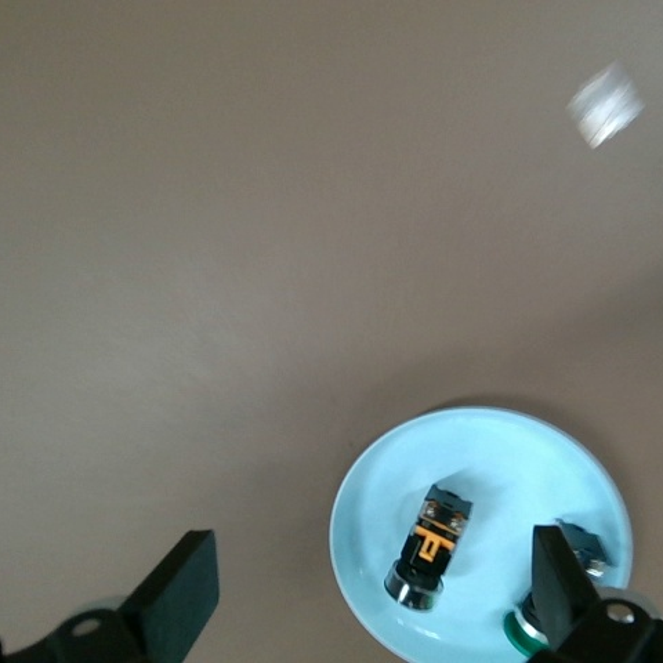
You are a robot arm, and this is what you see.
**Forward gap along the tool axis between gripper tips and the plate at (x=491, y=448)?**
0.178 m

